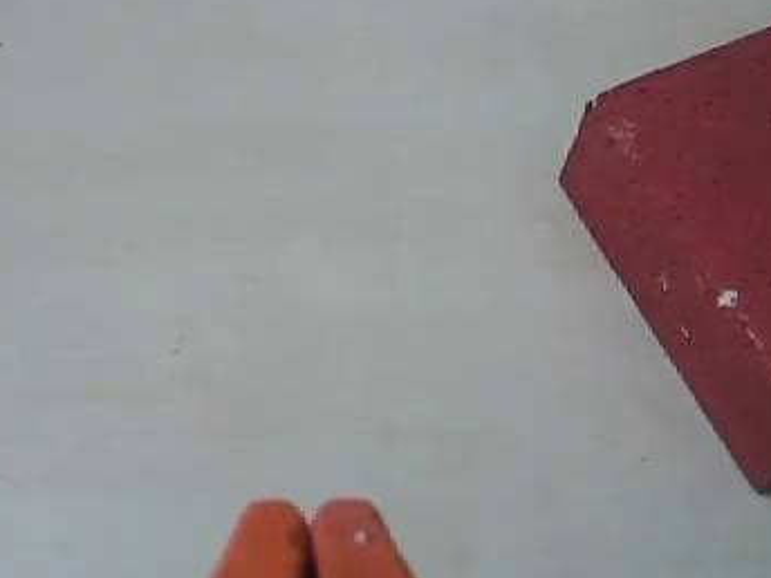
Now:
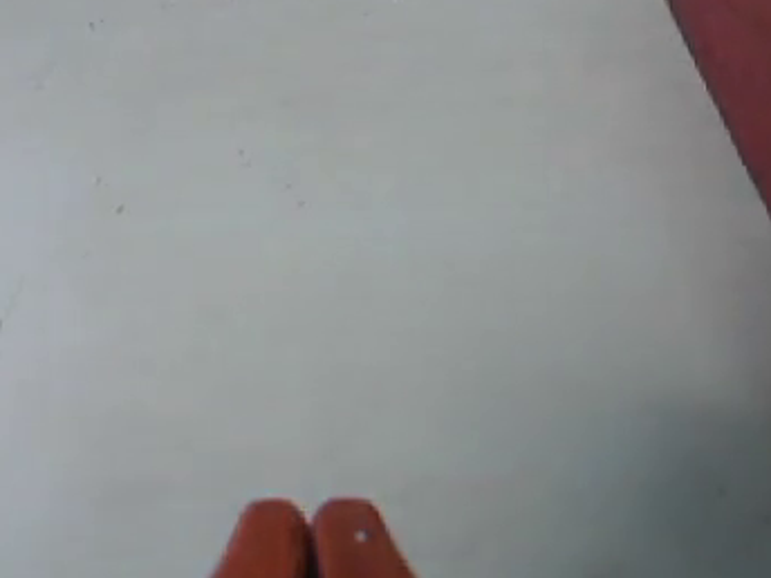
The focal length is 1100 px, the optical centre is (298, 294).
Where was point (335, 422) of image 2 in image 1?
[377, 399]
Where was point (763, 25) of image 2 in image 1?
[603, 167]
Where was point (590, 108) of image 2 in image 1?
[524, 237]
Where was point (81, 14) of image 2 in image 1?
[238, 184]
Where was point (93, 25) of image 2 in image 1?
[243, 190]
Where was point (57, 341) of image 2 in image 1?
[211, 350]
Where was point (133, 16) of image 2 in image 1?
[266, 186]
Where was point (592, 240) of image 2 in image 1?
[529, 305]
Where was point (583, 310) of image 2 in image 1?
[525, 341]
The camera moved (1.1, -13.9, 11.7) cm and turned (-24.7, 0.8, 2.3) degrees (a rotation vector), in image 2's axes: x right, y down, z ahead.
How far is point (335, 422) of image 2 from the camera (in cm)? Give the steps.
In image 1: (377, 399)
Lens distortion: small
Without the rotation = (377, 399) rotated by (24.7, -0.8, -2.3) degrees = (360, -93)
Disparity in y = -93 - 422 = -515 px
Pixels from centre = -93 - 294 = -387 px
Depth = (focal length * move down - pixels from centre * move ahead) / disparity = (1100 * (-13.9) - (-387) * 11.7) / (-515) = (-15290 - (-4527.9)) / (-515) = -10762.1 / (-515) = 20.9 cm
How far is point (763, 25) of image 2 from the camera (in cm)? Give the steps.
In image 1: (603, 167)
Lens distortion: small
Without the rotation = (603, 167) rotated by (24.7, -0.8, -2.3) degrees = (618, -388)
Disparity in y = -388 - 25 = -413 px
Pixels from centre = -388 - 294 = -682 px
Depth = (focal length * move down - pixels from centre * move ahead) / disparity = (1100 * (-13.9) - (-682) * 11.7) / (-413) = (-15290 - (-7979.4)) / (-413) = -7310.6 / (-413) = 17.7 cm
